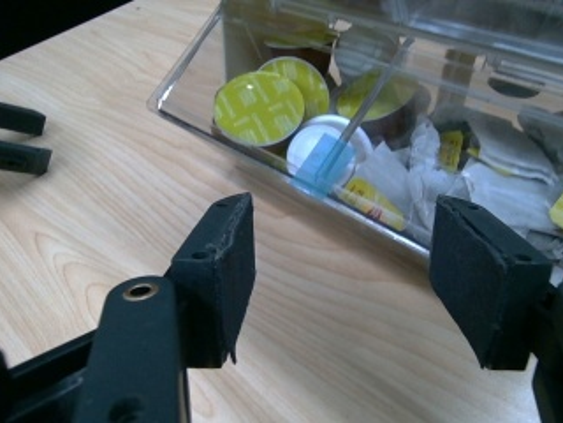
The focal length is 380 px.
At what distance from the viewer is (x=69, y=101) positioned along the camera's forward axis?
42.8 centimetres

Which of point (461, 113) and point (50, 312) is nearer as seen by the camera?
point (461, 113)

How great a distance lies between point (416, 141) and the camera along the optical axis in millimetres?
200

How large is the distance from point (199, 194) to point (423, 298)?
185 mm

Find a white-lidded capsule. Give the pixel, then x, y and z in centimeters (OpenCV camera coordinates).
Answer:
(328,150), at (2.3, -2.9, 18.3)

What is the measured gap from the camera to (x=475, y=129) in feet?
0.649

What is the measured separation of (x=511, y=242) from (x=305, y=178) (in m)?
0.113

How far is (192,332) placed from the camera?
0.079 meters

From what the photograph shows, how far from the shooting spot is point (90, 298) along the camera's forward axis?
26.1 centimetres

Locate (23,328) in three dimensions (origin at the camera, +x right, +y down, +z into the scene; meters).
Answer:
(-0.162, 0.074, 0.253)

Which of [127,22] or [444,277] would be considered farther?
[127,22]

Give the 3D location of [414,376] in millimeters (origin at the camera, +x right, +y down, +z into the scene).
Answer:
(71, 88, 198)

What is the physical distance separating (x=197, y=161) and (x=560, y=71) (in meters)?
0.266

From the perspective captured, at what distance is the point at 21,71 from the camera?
487 millimetres

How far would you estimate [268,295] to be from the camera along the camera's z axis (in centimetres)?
24.2

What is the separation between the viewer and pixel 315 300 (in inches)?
9.25

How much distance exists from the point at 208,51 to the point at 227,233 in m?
0.203

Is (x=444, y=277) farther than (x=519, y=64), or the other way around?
(x=519, y=64)
